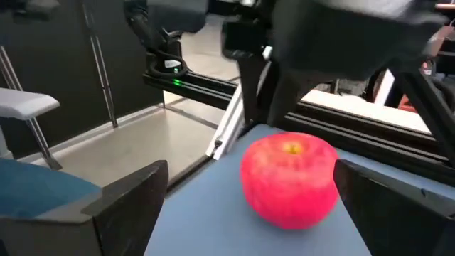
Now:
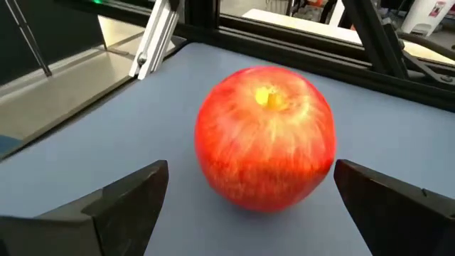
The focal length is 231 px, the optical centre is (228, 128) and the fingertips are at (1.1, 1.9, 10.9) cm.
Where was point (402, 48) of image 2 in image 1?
out of view
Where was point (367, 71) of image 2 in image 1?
[442, 166]
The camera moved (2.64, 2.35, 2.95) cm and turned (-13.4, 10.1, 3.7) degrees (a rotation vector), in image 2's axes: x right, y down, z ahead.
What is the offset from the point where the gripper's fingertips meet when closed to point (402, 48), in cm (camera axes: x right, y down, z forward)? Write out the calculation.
In image 1: out of view, so can't triangulate
Depth ≈ 21.0 cm
Right of the camera ≈ 16.0 cm
Down from the camera ≈ -7.4 cm
Offset = (right, down, depth) - fingertips = (16.0, -7.4, 21.0) - (1.1, 1.9, 10.9) = (14.9, -9.3, 10.1) cm
Is that point where the fingertips would close? no
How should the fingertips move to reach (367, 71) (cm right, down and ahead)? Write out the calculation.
In image 1: (442, 166)
Lens distortion: small
Without the rotation = (442, 166) rotated by (13.4, -10.1, -3.7) degrees = (376, 99)
Disparity in y = 99 - 71 = 28 px
Pixels from centre = 99 - 128 = -29 px
Depth = (focal length * move down - pixels from centre * move ahead) / disparity = (231 * 2.35 - (-29) * 2.95) / 28 = (542.85 - (-85.55)) / 28 = 628.4 / 28 = 22.4 cm
Right of the camera ≈ 13.7 cm
Down from the camera ≈ -5.6 cm
Offset = (right, down, depth) - fingertips = (13.7, -5.6, 22.4) - (1.1, 1.9, 10.9) = (12.6, -7.5, 11.5) cm
Is that point where the fingertips would close? no
